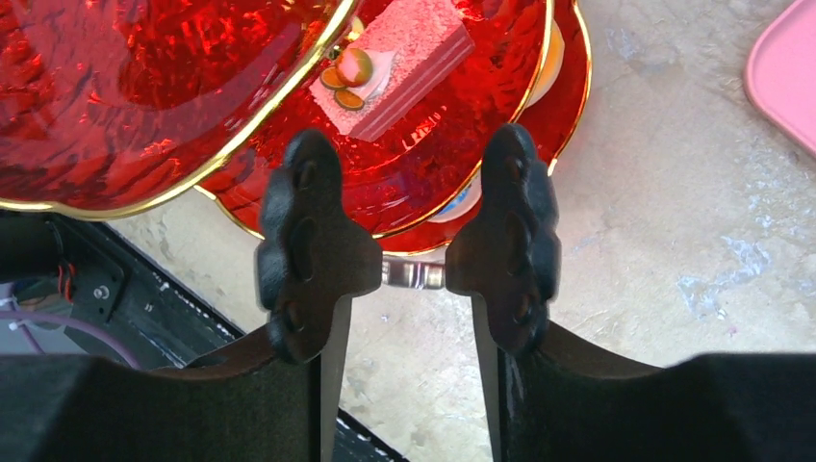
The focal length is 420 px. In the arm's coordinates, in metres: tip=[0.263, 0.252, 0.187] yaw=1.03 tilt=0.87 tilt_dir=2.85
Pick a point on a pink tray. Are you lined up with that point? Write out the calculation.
Pink tray: at (780, 71)
Going straight down, the gripper lands at: (480, 244)
Error right in the image ≈ 0.181 m
Error up in the image ≈ 0.107 m
Image right, in the arm's axes = (cos(yaw), sin(yaw)) = (cos(1.03), sin(1.03)) = (0.515, 0.857)
Image up, in the arm's axes = (-sin(yaw), cos(yaw)) = (-0.857, 0.515)
Move = error right · image right + error up · image up = 0.181 · (0.515, 0.857) + 0.107 · (-0.857, 0.515) = (0.002, 0.210) m
Goal = tip + move = (0.263, 0.252) + (0.002, 0.210) = (0.265, 0.462) m
Distance to move = √(0.002² + 0.210²) = 0.210 m
Lined up (within 0.02 m)? 0.210 ≥ 0.02, so no
